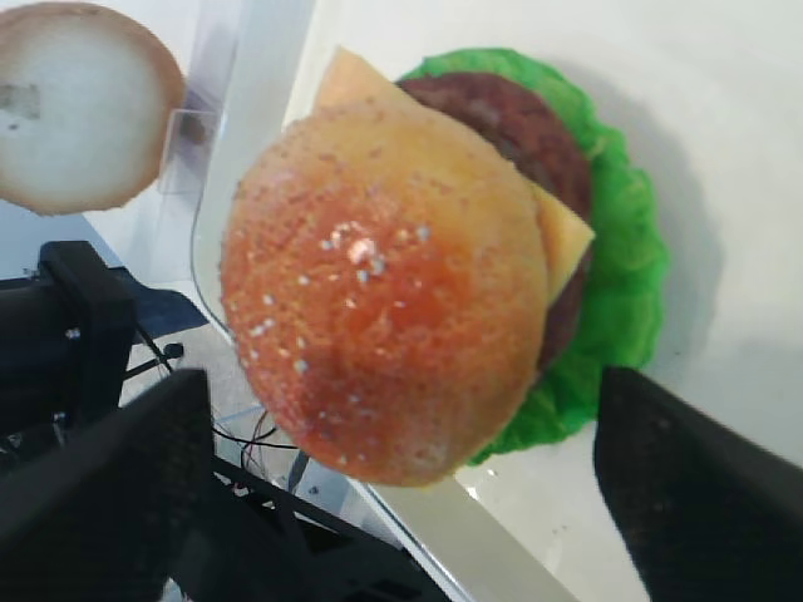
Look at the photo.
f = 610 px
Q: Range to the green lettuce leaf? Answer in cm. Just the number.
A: 14.6
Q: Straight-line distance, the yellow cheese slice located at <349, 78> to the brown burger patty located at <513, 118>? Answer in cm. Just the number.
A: 4.8
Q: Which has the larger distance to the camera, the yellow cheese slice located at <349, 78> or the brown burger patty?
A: yellow cheese slice
